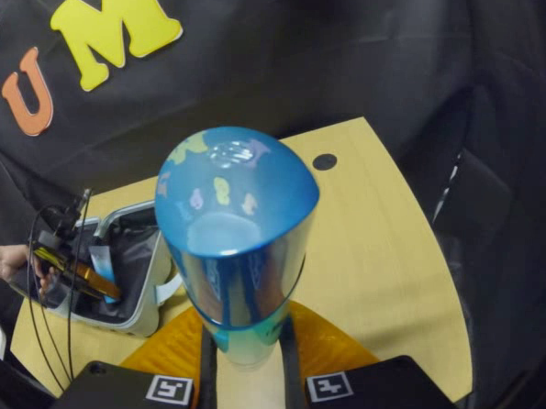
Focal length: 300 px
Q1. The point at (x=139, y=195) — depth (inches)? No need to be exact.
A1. 32 in.

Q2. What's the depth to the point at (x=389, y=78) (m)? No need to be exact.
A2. 0.71 m.

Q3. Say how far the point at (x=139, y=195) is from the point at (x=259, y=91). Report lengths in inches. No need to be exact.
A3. 19 in.

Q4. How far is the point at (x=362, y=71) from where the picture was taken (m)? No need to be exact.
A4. 0.69 m.

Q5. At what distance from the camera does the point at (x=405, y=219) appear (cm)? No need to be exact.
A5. 50 cm.

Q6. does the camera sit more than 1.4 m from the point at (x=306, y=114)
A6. No.

